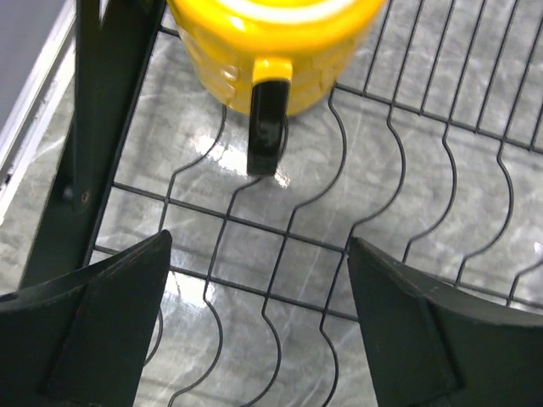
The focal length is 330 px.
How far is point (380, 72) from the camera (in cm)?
21.4
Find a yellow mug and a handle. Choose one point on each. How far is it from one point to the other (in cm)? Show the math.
Yellow mug: pixel (268, 57), depth: about 11.1 cm
Handle: pixel (272, 74), depth: about 11.3 cm
Offset in the image plane: about 0.5 cm
Depth offset = 11.3 - 11.1 = 0.2 cm
Total distance = sqrt(offset in the image plane^2 + depth offset^2) = sqrt(0.5^2 + 0.2^2) = 0.5 cm
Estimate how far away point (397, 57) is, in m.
0.214
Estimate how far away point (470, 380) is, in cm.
6.1
